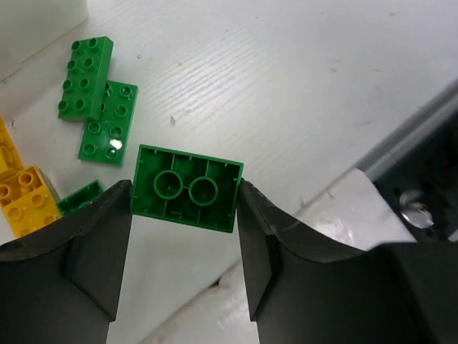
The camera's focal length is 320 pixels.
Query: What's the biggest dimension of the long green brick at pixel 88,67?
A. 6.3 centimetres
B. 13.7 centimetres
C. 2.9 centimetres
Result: A
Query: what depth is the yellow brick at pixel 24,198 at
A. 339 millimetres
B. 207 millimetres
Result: B
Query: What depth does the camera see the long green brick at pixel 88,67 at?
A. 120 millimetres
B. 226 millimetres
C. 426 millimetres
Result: B
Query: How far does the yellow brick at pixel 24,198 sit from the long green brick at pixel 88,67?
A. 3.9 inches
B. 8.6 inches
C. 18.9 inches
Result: A
